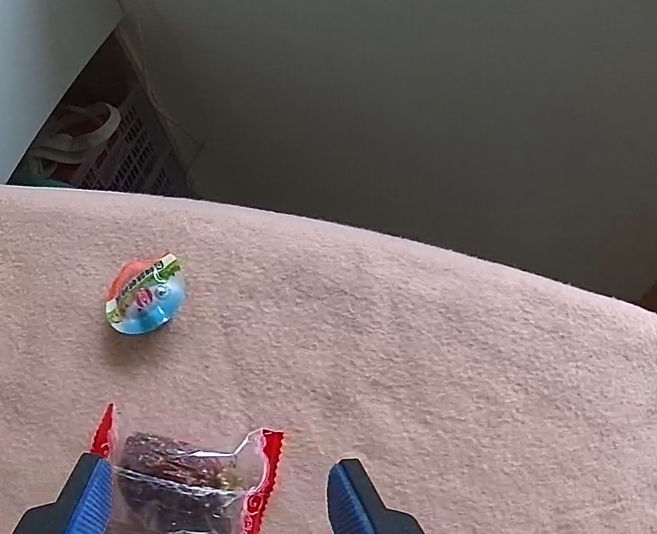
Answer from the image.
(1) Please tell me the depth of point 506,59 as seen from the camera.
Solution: around 549 mm
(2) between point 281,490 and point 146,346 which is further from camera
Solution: point 146,346
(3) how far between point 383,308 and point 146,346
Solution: around 109 mm
